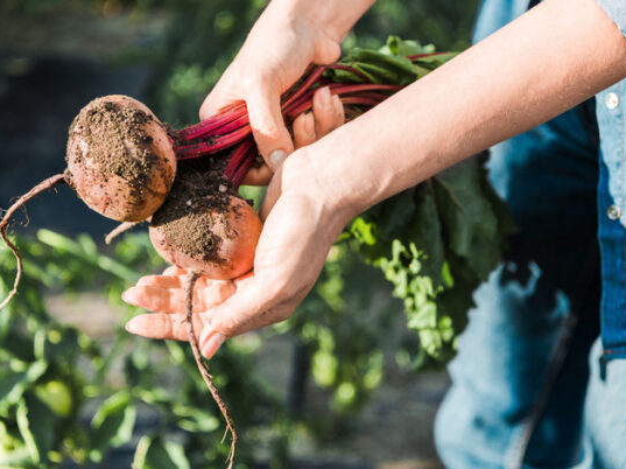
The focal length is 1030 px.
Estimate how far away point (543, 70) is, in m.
0.570
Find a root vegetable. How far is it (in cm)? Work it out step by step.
Position in the image: (120, 159)
Opposite edges: (100, 98), (139, 221)
Apparent size = sqrt((139 - 100)**2 + (221 - 98)**2) = 129 px
Real size ~ 8.0 cm
Distance = focal length * real size / apparent size = 1030 * 8.0 / 129 = 63.9 cm
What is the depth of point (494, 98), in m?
0.578
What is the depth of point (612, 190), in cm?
66.4
